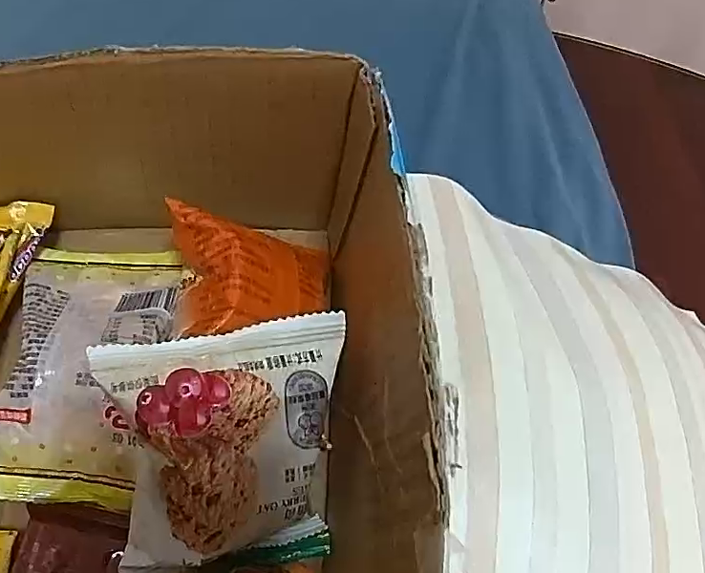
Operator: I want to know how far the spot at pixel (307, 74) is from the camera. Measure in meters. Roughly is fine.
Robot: ~0.21 meters
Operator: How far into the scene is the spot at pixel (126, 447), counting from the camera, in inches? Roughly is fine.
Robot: ~8 inches
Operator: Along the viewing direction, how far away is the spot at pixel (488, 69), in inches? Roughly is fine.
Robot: ~32 inches
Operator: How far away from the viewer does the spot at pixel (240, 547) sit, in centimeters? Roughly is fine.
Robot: ~18 centimeters
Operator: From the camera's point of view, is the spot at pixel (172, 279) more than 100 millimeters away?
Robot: yes
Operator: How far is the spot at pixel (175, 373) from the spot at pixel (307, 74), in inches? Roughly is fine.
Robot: ~5 inches
